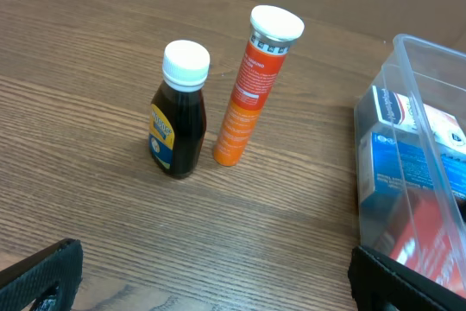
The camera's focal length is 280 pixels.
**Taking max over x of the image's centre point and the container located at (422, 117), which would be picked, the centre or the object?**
The object

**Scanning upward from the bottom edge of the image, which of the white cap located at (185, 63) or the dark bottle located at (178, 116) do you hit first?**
The dark bottle

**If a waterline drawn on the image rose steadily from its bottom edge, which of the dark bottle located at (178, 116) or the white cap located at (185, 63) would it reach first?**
The dark bottle

